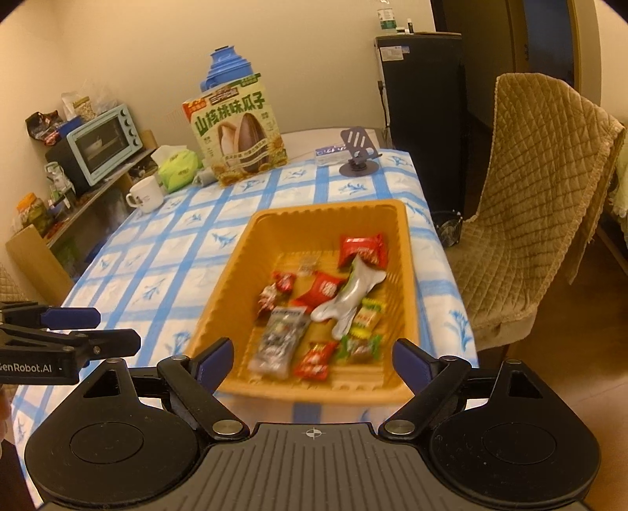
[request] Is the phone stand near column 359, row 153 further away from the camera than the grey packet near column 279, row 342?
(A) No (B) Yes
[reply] (B) Yes
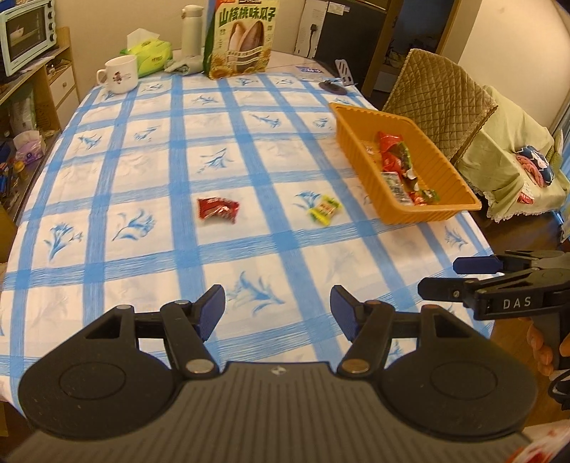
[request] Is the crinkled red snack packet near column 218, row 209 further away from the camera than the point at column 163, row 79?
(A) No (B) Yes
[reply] (A) No
